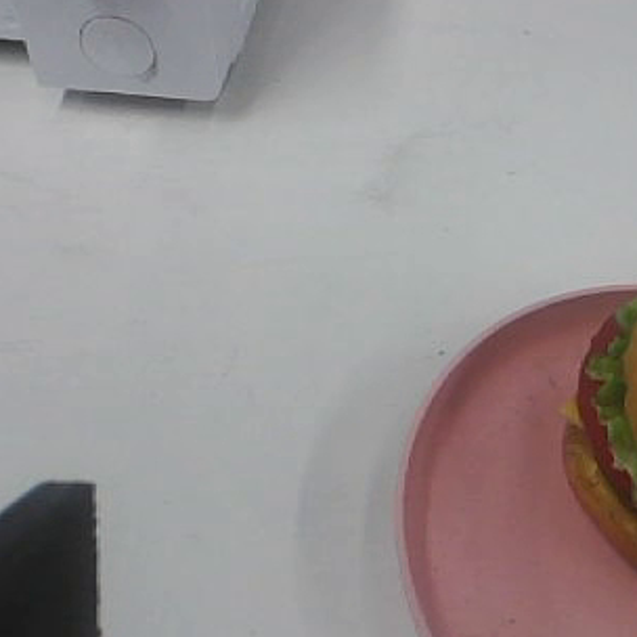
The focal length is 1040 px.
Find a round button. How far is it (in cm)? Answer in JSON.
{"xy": [116, 45], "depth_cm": 49.9}
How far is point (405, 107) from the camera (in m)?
0.551
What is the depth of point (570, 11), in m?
0.614
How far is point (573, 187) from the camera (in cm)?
51.4
